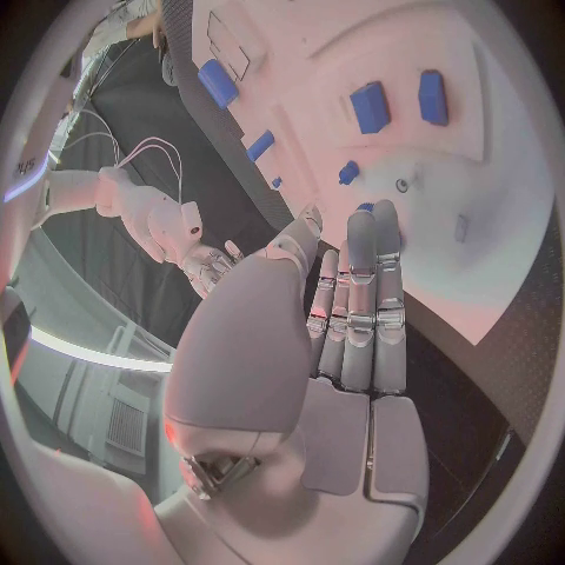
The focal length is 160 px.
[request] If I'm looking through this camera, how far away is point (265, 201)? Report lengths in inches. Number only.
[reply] 19.2
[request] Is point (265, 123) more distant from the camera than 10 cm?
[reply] yes
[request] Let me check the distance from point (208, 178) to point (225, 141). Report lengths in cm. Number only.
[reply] 66.6
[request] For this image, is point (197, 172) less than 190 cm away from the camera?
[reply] yes
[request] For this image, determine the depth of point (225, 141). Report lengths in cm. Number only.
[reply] 36.9
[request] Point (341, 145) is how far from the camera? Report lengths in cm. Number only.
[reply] 11.7
